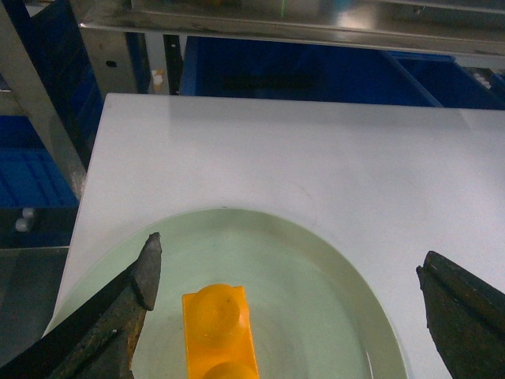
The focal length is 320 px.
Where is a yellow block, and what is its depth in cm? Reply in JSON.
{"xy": [222, 324], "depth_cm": 12.8}
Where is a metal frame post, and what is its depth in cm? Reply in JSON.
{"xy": [39, 118], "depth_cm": 38.4}
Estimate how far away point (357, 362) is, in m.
0.178
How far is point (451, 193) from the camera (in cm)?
27.5
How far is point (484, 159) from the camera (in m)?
0.306
